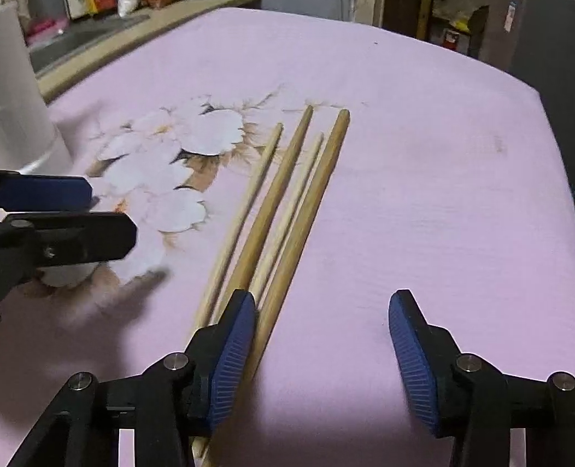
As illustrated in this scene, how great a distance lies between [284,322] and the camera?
12.9 cm

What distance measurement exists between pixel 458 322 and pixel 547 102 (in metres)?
1.02

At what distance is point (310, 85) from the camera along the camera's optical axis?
0.830ft

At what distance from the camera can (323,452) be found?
9.6cm

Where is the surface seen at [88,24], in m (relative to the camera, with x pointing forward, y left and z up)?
(0.561, 0.475, 0.464)

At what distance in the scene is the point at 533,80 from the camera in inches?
27.78

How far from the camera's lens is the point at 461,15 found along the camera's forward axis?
1330 millimetres

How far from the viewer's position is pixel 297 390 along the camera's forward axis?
11.1cm

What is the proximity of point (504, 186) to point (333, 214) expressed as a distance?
4.36 inches

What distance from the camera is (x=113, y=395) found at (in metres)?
0.07

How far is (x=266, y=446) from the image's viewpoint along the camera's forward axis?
0.322 ft

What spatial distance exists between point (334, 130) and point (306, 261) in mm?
101

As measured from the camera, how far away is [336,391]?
110 mm

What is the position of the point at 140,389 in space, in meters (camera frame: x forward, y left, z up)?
(0.069, 0.036, -0.038)

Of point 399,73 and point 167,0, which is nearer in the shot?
point 399,73

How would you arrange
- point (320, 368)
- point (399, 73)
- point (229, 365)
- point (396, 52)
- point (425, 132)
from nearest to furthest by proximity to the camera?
point (229, 365)
point (320, 368)
point (425, 132)
point (399, 73)
point (396, 52)

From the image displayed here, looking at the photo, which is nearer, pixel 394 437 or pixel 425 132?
pixel 394 437

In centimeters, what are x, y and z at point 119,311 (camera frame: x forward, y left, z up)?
(13.6, 7.6, -3.6)

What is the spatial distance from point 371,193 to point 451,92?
0.525ft

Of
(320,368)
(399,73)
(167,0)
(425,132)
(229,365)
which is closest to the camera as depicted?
(229,365)

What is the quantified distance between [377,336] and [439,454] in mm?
53

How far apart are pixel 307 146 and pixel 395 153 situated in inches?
2.17
